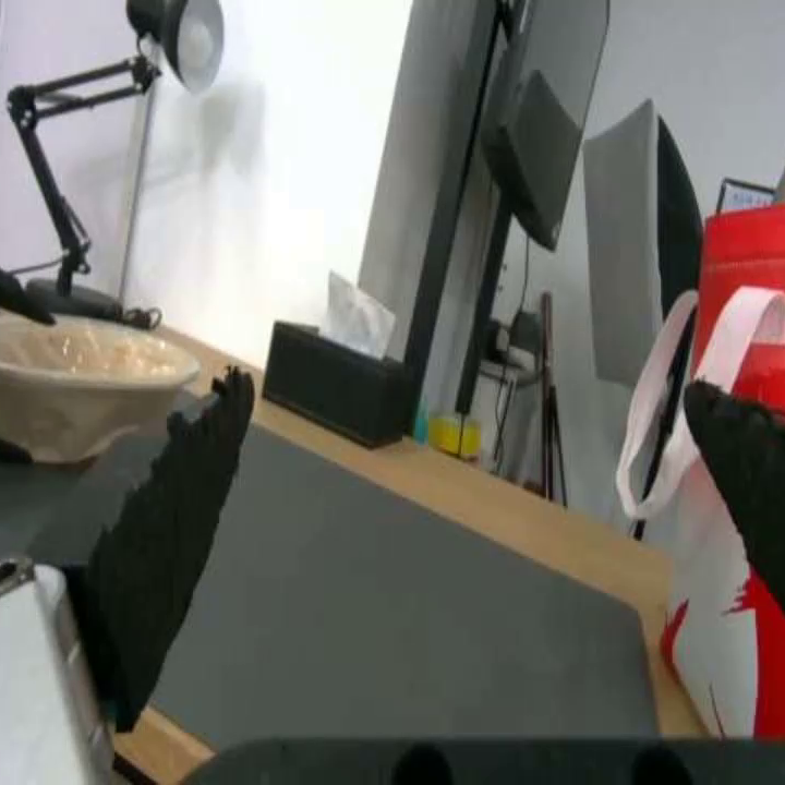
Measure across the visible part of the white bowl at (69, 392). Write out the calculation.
Actual size ≈ 12.8 cm
Edge pixels: (69, 317), (69, 461)
Size in the image = 461 − 317 = 144 px
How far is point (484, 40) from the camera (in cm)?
97.5
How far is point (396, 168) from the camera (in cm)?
98.3
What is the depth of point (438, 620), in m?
0.436
